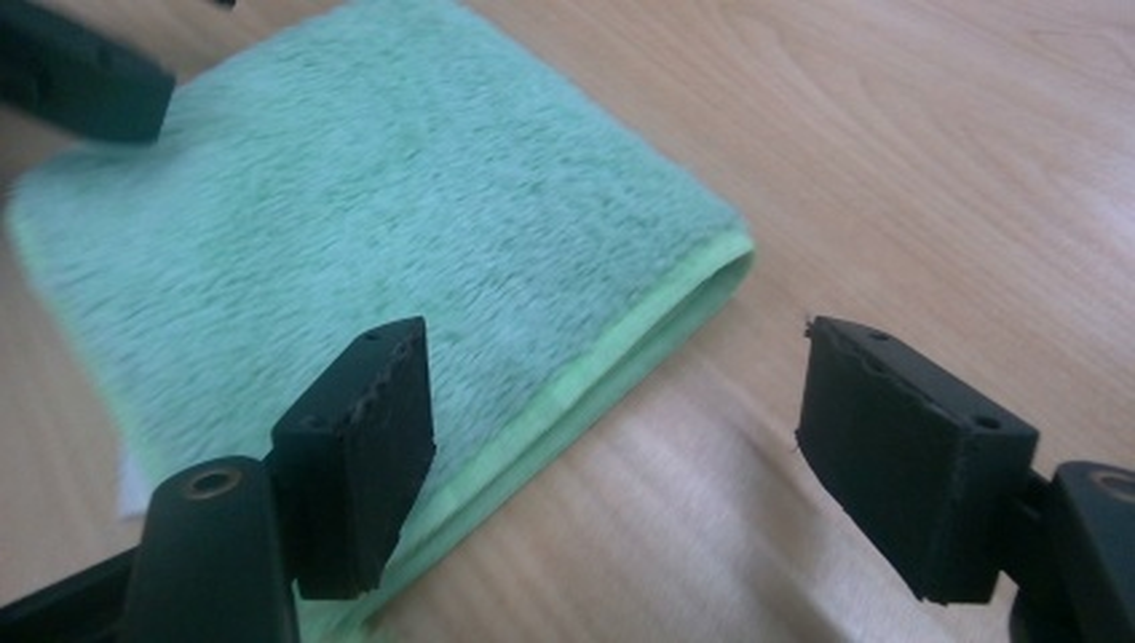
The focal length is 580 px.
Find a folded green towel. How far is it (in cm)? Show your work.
Position in the image: (362, 202)
Edge pixels: (122, 494), (544, 68)
Apparent size = √((544 − 122)² + (494 − 68)²) = 600 px
Real size ≈ 13.8 cm
Distance from the camera = focal length × real size ÷ apparent size = 580 × 13.8 ÷ 600 = 13.3 cm
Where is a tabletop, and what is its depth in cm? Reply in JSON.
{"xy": [938, 162], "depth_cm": 15.3}
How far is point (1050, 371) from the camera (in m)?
0.12
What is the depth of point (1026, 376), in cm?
12.2
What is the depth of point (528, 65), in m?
0.15
